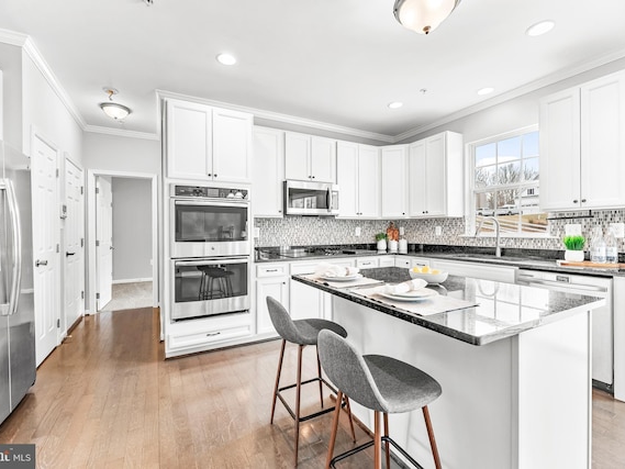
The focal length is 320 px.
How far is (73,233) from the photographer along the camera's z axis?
4108 millimetres

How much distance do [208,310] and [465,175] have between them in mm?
3511

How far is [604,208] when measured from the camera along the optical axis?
2650 mm

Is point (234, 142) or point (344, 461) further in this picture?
point (234, 142)

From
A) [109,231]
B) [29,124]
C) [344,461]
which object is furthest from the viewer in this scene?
[109,231]

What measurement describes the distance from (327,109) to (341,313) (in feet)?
9.21

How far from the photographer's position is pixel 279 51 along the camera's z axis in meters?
2.72

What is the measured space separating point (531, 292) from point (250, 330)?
2.69 m

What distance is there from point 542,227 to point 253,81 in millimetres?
3397

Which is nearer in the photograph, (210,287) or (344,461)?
(344,461)

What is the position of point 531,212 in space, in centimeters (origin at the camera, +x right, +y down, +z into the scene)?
(241, -24, 355)

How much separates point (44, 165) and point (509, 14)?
162 inches

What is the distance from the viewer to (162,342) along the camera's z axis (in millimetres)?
3544

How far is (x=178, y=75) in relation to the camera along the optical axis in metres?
3.12

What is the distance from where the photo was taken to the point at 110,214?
6131mm

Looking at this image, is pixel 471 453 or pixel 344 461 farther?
pixel 344 461

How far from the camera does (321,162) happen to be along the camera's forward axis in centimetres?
421

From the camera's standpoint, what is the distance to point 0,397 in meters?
1.90

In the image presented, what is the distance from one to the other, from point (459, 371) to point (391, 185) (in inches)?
140

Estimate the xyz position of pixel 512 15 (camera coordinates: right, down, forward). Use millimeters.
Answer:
(1397, -1528, 2254)

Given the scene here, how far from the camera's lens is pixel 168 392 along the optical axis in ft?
8.02

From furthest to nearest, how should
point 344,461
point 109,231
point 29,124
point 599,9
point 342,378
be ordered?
point 109,231, point 29,124, point 599,9, point 344,461, point 342,378

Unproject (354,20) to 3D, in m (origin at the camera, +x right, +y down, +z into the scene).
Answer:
(0.30, -1.54, 2.32)
